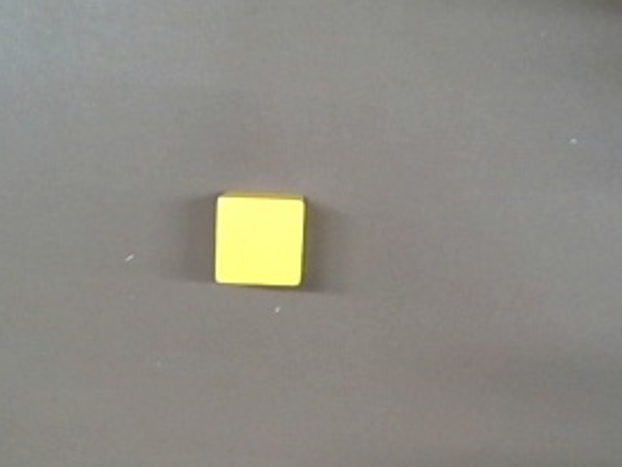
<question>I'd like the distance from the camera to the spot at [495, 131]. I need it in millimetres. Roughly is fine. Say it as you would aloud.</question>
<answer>Five hundred forty-six millimetres.</answer>
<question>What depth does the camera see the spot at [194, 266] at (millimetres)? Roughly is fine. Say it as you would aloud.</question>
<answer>Five hundred fifty-four millimetres.</answer>
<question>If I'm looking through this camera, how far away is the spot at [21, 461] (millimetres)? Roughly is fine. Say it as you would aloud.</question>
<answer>Five hundred sixty-nine millimetres.</answer>
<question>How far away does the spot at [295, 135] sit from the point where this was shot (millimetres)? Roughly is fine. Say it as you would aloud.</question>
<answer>Five hundred forty-six millimetres.</answer>
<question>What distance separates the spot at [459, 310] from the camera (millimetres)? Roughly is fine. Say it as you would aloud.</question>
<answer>Five hundred fifty-nine millimetres.</answer>
